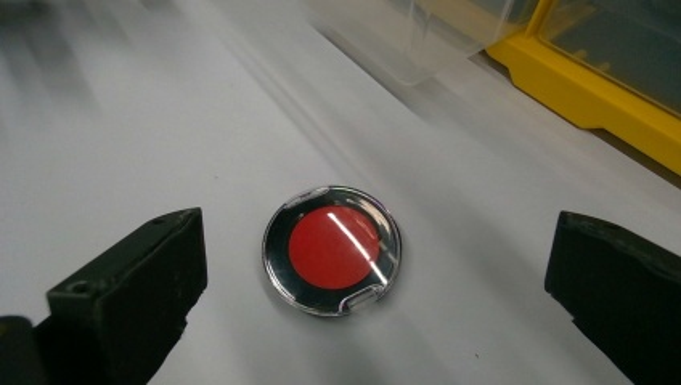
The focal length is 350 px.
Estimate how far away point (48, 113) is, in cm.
21.5
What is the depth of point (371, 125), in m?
0.205
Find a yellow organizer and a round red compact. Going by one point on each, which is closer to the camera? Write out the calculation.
Yellow organizer: pixel (585, 95), depth ≈ 18.9 cm
Round red compact: pixel (331, 244), depth ≈ 15.6 cm
Compare the depths: 15.6 < 18.9
Closer to the camera: round red compact
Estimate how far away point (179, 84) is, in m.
0.228
